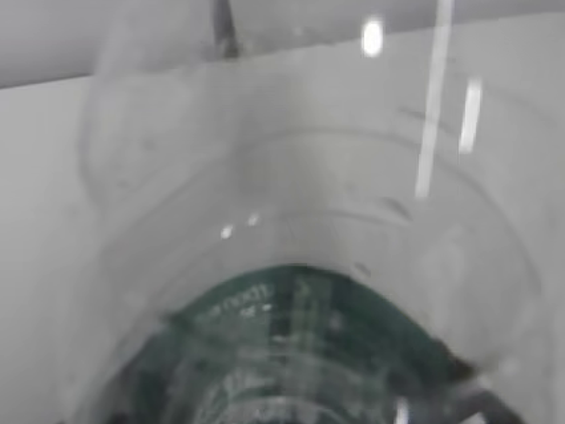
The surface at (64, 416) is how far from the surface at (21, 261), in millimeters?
55mm
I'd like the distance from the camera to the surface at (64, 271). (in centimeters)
21.3cm
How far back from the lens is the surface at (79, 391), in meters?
0.192m
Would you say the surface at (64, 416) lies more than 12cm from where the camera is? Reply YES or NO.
YES
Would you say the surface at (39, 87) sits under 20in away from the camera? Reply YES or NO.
YES
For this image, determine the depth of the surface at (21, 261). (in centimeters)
21.5cm
